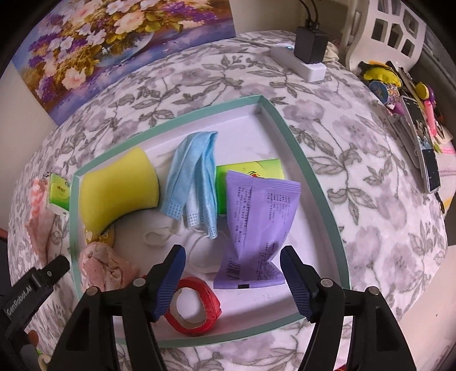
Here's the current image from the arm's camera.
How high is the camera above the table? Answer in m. 0.167 metres.
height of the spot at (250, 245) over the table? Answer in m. 0.038 metres.
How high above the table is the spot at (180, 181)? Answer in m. 0.052 metres.
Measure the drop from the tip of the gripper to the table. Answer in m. 0.033 metres.
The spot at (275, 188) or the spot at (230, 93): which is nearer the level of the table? The spot at (230, 93).
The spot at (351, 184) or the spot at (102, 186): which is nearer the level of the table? The spot at (351, 184).
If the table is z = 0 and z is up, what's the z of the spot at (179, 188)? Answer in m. 0.050 metres.
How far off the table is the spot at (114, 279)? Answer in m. 0.023 metres.
